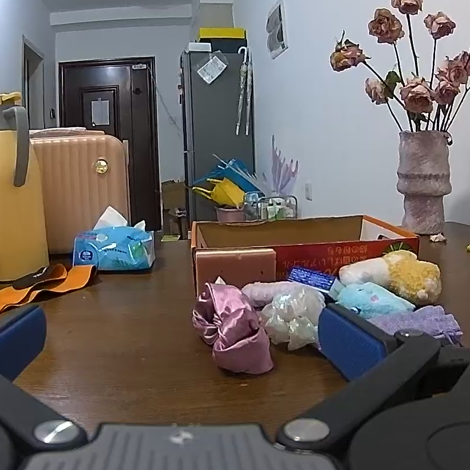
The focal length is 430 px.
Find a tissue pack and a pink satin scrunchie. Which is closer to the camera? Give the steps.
Tissue pack: pixel (114, 250), depth ≈ 71.9 cm
Pink satin scrunchie: pixel (232, 327), depth ≈ 35.8 cm
Comparison: 35.8 < 71.9
Closer to the camera: pink satin scrunchie
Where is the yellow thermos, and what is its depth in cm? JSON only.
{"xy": [6, 193], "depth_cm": 65.3}
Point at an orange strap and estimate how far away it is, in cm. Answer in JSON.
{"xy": [31, 290], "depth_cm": 59.9}
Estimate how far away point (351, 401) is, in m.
0.067
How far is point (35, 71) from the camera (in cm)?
423.0
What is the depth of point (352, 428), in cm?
5.9
